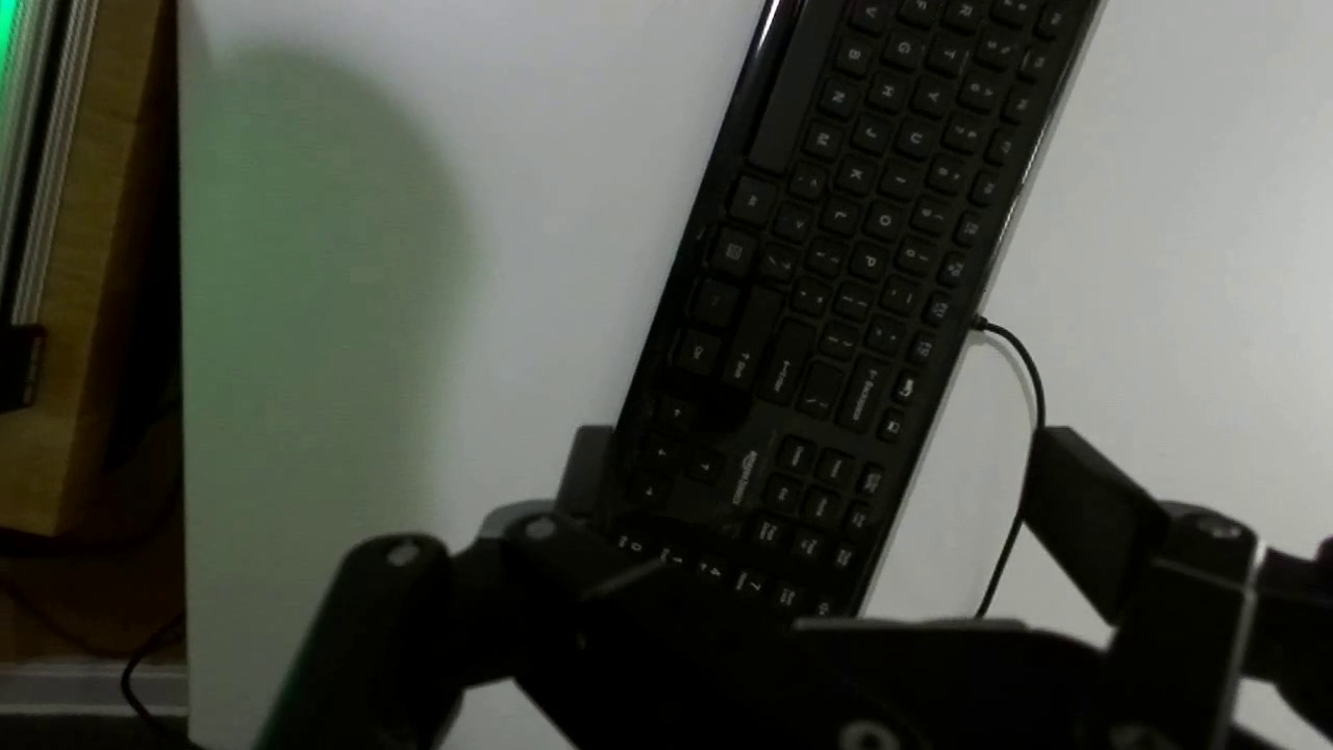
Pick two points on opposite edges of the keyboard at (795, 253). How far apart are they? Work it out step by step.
Real size: about 13.1 cm
Edge pixels: (691, 212), (968, 321)
Apparent size = sqrt((968 - 691)^2 + (321 - 212)^2) = 298 px
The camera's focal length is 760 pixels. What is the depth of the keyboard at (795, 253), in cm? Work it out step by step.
Depth = focal length * real size / apparent size = 760 * 13.1 / 298 = 33.4 cm
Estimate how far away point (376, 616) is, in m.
0.095
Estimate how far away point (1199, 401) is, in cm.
36.7
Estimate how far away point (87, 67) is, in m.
0.331
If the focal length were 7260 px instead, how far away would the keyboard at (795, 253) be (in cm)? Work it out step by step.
Depth = focal length * real size / apparent size = 7260 * 13.1 / 298 = 319.1 cm
